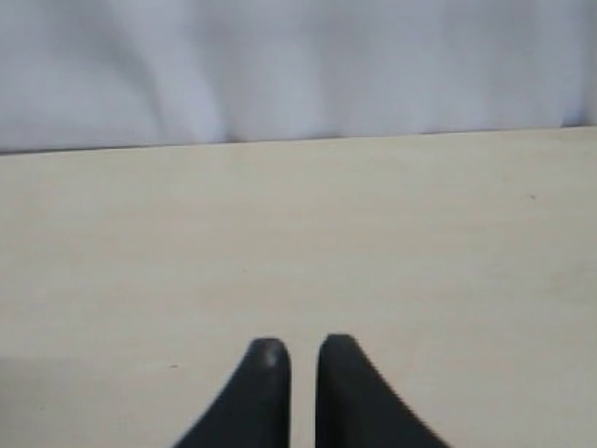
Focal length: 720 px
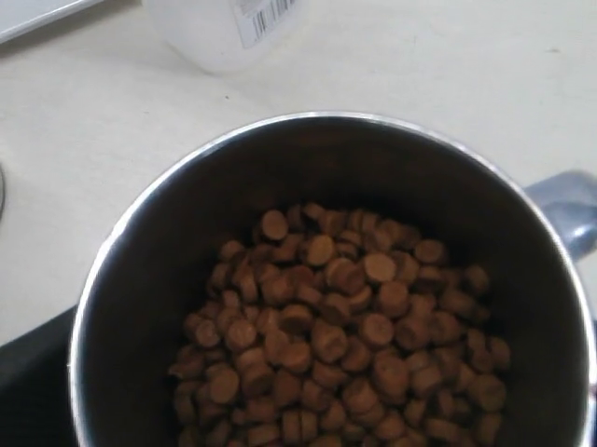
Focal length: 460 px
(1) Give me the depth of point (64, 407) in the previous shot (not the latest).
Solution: Approximately 403mm.
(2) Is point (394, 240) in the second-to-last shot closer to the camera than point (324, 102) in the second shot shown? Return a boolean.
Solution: False
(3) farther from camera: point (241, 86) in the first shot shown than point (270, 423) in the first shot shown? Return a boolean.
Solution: True
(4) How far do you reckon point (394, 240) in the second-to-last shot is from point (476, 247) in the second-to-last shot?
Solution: Approximately 58mm.
